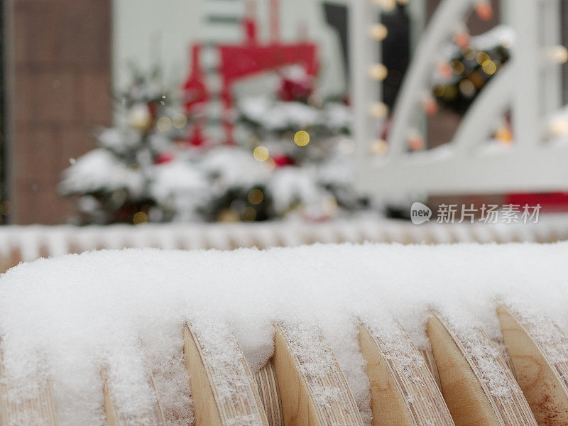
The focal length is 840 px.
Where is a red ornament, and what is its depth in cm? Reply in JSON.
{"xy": [295, 89], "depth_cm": 347.1}
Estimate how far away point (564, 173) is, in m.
2.260
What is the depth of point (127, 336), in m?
1.456
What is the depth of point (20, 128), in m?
4.140
